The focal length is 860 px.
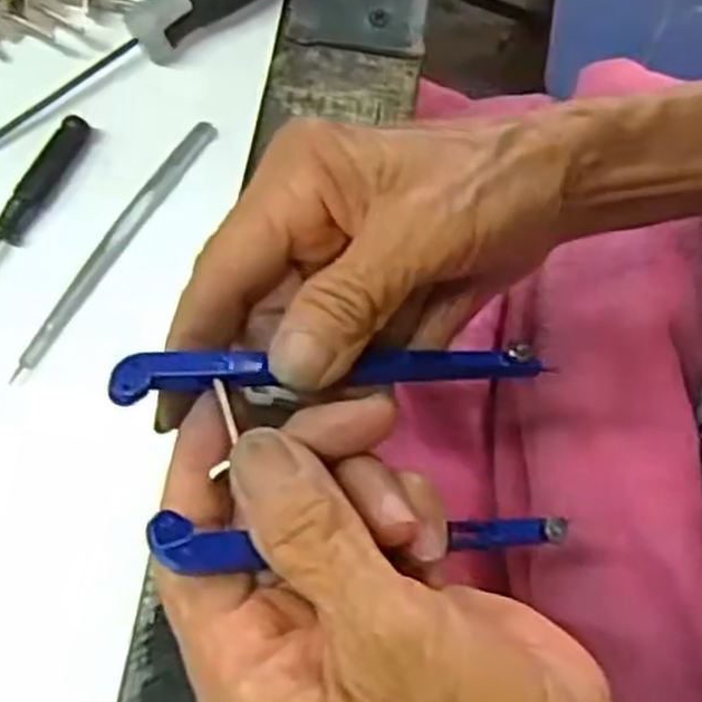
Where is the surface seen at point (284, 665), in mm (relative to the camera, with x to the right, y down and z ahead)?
(-13, 63, 178)

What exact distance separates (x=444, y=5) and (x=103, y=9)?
0.923 meters

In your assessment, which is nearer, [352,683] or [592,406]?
[352,683]

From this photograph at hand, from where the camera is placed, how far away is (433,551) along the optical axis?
0.678 feet

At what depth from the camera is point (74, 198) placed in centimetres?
29.5

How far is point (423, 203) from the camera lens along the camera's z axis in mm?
210

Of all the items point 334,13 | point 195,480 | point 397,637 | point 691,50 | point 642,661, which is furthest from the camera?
point 691,50

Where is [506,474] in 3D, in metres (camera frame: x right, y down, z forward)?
(0.061, 0.049, 0.344)

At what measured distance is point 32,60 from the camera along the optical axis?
316mm

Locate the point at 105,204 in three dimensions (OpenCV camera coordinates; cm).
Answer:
(-8.5, -5.1, 29.7)

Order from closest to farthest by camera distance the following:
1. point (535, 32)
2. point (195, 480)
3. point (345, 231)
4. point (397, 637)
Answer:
point (397, 637), point (195, 480), point (345, 231), point (535, 32)

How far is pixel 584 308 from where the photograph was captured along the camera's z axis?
13.26 inches

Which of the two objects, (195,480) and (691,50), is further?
(691,50)

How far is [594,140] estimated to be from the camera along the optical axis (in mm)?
241

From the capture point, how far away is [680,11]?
972 millimetres

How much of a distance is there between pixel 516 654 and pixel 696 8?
39.32 inches

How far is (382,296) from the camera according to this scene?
0.216 metres

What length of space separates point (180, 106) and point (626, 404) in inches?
7.66

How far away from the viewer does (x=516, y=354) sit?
249 mm

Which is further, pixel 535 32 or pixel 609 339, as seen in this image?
pixel 535 32

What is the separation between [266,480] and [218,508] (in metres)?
0.018

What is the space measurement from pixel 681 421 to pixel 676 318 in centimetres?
4.3

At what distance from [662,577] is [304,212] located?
17.3 centimetres
